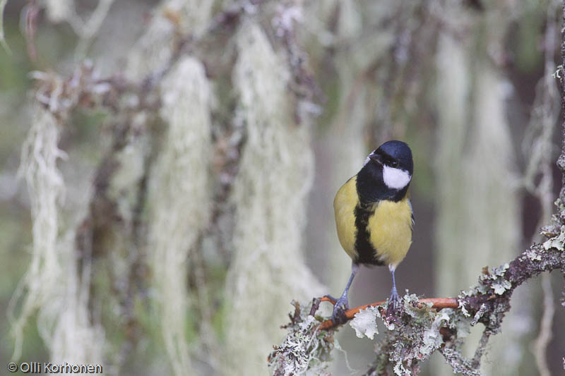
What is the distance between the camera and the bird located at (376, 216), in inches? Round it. 19
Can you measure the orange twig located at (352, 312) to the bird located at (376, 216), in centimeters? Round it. 8
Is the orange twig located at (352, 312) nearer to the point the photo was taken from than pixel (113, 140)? Yes.
